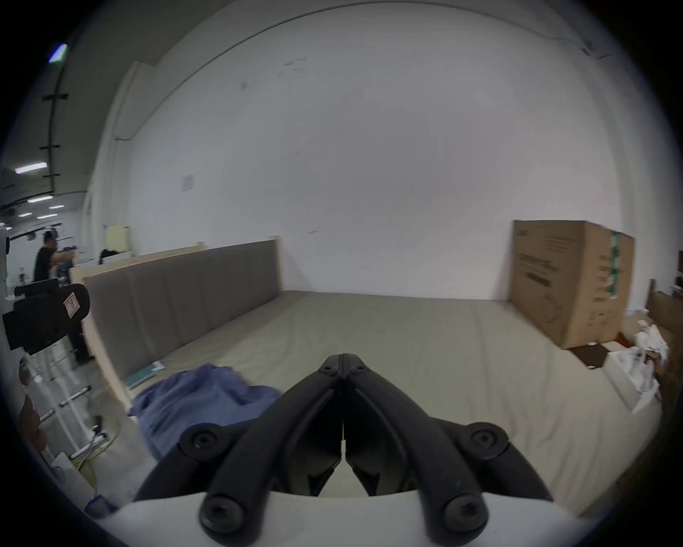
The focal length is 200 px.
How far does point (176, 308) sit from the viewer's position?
0.60 m

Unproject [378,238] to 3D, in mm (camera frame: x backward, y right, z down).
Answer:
(-1154, 217, -205)

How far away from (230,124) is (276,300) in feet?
5.09

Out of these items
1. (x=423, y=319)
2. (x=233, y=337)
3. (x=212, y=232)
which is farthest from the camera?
(x=212, y=232)

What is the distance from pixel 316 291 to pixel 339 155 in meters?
0.89

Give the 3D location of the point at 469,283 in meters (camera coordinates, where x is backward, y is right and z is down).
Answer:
(-1.047, 0.760, 0.057)

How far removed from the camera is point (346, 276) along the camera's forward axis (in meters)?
1.26

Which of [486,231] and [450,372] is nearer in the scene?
[450,372]

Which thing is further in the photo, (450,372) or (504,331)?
(504,331)

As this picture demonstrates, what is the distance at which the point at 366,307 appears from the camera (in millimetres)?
1021

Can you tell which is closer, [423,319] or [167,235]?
[423,319]

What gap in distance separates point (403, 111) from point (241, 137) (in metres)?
1.23

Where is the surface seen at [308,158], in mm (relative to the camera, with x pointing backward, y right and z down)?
(-1156, -211, -741)

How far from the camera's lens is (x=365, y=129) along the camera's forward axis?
1.02 m

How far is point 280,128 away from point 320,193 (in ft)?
2.02

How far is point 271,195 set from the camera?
1.28 metres

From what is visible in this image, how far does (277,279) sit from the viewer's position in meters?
1.30

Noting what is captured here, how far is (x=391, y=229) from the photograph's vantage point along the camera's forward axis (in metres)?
1.12

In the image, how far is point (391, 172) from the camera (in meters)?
1.04

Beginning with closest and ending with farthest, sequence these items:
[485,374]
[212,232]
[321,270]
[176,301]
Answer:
[485,374] → [176,301] → [321,270] → [212,232]

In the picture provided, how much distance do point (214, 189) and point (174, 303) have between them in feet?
4.14

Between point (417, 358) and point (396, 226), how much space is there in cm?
76.2

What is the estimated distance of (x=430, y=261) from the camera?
3.588 feet
